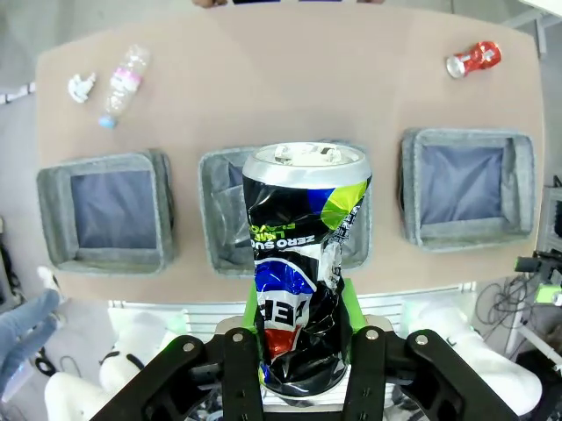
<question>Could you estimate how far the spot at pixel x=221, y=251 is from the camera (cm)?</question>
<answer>About 58.3 cm</answer>
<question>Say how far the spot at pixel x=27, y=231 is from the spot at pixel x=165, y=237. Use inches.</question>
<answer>About 67.9 in</answer>
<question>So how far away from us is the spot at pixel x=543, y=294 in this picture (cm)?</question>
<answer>About 30.4 cm</answer>
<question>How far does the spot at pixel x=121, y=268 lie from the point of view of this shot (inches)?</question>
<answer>About 22.2 in</answer>
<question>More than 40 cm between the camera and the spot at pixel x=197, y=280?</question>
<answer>Yep</answer>
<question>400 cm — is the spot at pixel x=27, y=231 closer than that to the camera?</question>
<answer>Yep</answer>
